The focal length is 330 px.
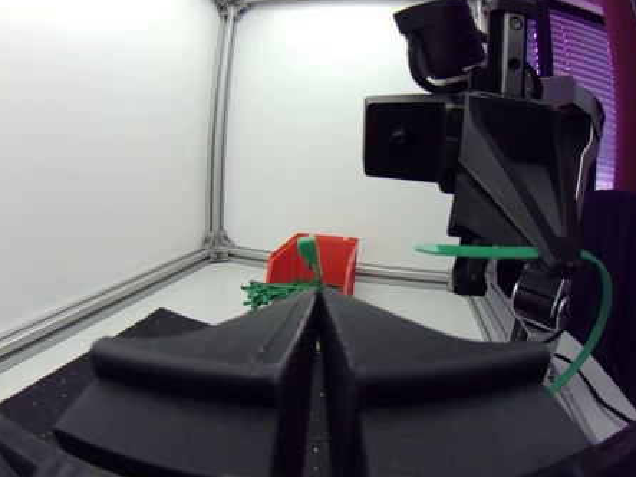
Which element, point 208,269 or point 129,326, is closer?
point 129,326

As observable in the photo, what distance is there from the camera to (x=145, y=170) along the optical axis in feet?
2.083

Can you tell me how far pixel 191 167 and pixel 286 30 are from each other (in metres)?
0.452

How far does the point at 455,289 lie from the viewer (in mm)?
183

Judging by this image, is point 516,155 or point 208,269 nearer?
point 516,155

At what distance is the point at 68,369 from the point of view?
325 millimetres

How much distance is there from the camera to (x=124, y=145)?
1.829 feet

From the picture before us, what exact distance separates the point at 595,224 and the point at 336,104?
862mm

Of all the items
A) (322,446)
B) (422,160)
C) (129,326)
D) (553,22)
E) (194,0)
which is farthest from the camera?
(553,22)

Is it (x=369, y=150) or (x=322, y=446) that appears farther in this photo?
(x=322, y=446)

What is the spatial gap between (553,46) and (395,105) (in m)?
2.967

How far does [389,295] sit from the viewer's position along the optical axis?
2.419ft

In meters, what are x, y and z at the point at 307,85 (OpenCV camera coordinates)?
(-0.026, -0.393, 0.773)

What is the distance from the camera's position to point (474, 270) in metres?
0.174

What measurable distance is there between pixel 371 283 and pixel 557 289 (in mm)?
518

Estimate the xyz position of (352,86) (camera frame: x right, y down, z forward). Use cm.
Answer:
(8.7, -37.7, 74.9)

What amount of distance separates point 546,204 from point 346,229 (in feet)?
2.466

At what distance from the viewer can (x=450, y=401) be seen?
0.127ft

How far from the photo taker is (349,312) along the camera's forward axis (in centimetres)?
8.1

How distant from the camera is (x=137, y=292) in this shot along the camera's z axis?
602mm

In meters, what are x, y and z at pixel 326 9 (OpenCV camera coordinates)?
(0.023, -0.603, 0.708)

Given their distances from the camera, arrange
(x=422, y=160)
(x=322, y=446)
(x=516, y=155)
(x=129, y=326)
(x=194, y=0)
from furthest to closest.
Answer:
(x=194, y=0) > (x=129, y=326) > (x=322, y=446) > (x=422, y=160) > (x=516, y=155)

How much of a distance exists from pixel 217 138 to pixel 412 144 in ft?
2.567
